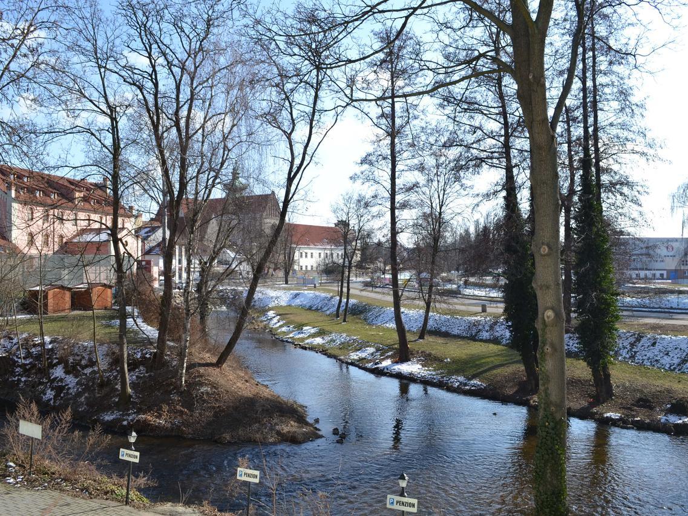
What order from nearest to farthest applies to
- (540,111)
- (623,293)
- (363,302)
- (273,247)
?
(540,111)
(273,247)
(623,293)
(363,302)

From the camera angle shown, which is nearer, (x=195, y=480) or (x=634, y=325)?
(x=195, y=480)

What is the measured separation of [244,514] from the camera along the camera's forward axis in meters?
9.44

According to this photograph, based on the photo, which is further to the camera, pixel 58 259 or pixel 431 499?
pixel 58 259

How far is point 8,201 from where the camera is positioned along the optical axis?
2276 centimetres

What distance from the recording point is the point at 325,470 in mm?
12027

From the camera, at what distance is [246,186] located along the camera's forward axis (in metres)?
15.8

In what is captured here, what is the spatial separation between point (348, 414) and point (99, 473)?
8.65 m

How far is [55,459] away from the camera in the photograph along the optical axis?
9.67m

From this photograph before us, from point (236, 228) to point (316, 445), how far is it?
7.45 metres

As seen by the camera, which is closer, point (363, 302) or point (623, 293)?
point (623, 293)

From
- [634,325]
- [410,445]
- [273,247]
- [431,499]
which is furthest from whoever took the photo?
[634,325]

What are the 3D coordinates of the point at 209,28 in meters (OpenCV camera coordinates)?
(-3.96, -6.75, 14.78)

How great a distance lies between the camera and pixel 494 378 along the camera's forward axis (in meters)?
20.3

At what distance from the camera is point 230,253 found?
60.8 ft

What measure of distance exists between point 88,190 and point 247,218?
18.4 feet

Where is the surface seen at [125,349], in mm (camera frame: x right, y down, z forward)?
(-6854, 2889, 15821)

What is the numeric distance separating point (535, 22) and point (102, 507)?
9012 mm

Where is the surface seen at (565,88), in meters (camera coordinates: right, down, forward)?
(2.93, -2.25, 6.62)

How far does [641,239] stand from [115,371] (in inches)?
908

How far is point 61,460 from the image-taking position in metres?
9.63

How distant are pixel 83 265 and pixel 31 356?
9.42 m

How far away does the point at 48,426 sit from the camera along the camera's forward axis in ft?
33.6
